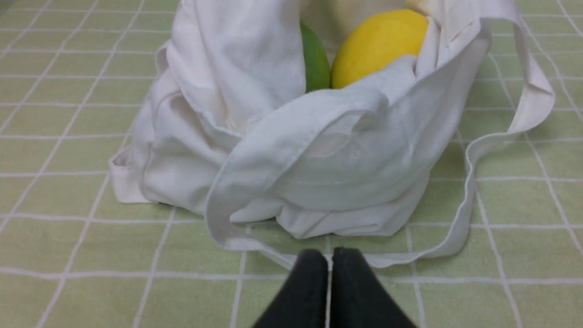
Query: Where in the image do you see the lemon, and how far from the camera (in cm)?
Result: (376,44), 32 centimetres
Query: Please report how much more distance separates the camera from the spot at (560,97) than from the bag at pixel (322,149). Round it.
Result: The spot at (560,97) sits deeper in the scene than the bag at pixel (322,149), by 17 centimetres.
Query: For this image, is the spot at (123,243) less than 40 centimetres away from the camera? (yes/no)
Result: yes
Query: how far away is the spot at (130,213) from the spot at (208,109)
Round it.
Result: The vector from the spot at (208,109) to the spot at (130,213) has a length of 11 centimetres.
